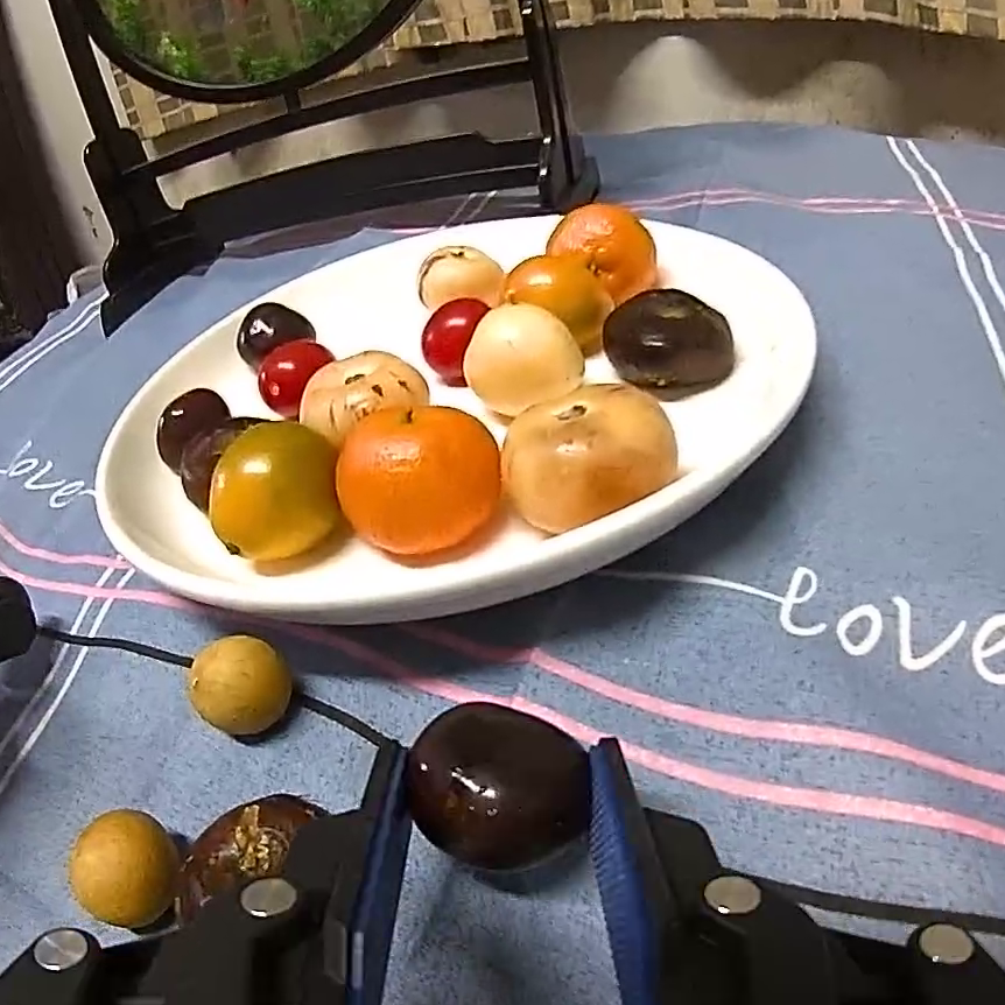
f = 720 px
To end up at the red tomato at (451, 325), should the dark purple oblong fruit at (198, 409) be nudged left or right?
Answer:
right
To bring the orange at (419, 472) over to the white plate at (360, 300), does the robot need to move it down or up in the image?
Answer:
up
Taking the dark purple oblong fruit at (198, 409) as the fixed target, in which direction, right or left, must the white plate at (360, 300) travel within the frame?
Answer:
left
Compared with the dark purple oblong fruit at (198, 409), is the orange at (419, 472) on the right or the left in the picture?
Answer:
right
Is the orange at (419, 472) more than 6 cm wide? True or false?
Answer:
false
hey, quick one: if someone slid the orange at (419, 472) over to the white plate at (360, 300), would it be getting closer to the camera or farther from it?
Answer:
farther
